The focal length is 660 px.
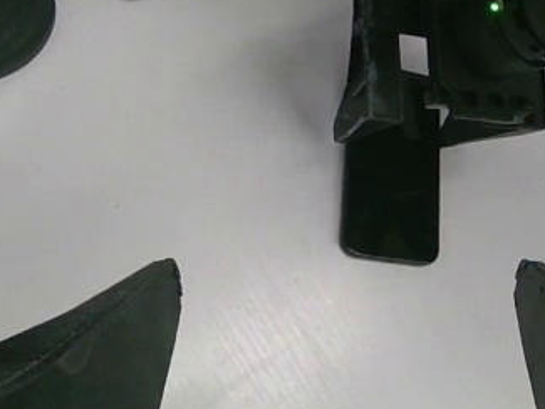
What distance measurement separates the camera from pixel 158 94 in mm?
441

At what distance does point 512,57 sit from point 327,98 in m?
0.158

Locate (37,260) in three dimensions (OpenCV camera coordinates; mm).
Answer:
(-132, 32, 392)

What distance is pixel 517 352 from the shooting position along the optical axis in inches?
17.61

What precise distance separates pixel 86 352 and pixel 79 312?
0.014 m

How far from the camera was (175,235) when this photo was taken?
41.6 centimetres

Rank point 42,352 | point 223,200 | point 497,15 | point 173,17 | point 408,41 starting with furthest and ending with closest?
point 408,41 → point 173,17 → point 223,200 → point 497,15 → point 42,352

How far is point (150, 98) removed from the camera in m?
0.439

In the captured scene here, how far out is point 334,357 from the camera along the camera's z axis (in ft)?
1.364

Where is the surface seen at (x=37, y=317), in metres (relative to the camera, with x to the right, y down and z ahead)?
(-0.129, 0.063, 0.384)

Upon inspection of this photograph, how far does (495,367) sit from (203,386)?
0.652 feet

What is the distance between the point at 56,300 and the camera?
0.389 metres

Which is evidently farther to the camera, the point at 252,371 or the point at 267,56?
the point at 267,56

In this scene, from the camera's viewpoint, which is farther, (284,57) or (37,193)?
(284,57)

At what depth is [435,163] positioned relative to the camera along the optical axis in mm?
470

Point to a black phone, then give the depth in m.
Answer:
(393, 201), 0.451 m

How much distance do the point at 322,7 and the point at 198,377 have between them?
281 millimetres

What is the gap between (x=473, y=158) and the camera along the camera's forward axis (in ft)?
1.598
